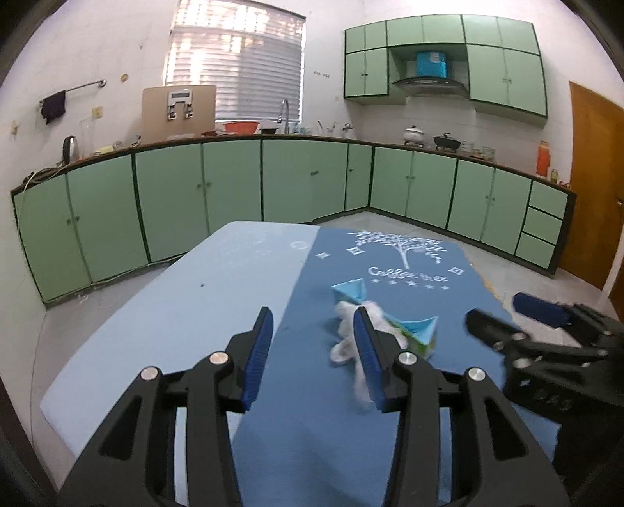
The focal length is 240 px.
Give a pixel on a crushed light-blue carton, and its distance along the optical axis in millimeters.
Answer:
(418, 330), 183 millimeters

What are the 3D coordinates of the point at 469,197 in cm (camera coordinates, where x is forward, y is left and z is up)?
(178.9, -139.5, 52.1)

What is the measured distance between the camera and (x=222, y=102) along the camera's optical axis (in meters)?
1.653

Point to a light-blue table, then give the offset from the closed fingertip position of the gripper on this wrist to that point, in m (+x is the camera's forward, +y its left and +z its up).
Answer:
[187, 300], offset (0.152, 0.167, -0.025)

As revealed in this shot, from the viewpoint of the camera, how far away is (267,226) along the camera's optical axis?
0.533 meters

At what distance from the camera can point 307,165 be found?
187.4 centimetres

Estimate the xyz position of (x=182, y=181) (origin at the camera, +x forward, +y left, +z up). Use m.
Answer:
(1.249, 0.800, 0.450)

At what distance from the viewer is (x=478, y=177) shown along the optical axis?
1665 mm

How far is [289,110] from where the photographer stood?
213.1 cm

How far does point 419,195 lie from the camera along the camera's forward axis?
217.3 cm

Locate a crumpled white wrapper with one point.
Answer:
(345,317)

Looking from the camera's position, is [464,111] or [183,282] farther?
[464,111]

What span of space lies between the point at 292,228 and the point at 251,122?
1.341 metres

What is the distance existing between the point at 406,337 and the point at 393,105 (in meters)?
3.188

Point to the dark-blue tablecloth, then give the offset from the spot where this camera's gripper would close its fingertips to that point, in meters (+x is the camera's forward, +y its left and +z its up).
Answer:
[351, 421], offset (0.021, -0.029, -0.093)

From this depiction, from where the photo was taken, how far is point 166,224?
1269 millimetres

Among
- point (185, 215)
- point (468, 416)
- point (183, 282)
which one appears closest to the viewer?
point (468, 416)

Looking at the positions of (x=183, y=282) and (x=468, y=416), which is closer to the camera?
(x=468, y=416)

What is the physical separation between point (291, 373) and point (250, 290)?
148 millimetres

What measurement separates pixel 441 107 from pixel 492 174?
1137 millimetres

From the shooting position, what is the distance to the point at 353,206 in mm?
2477
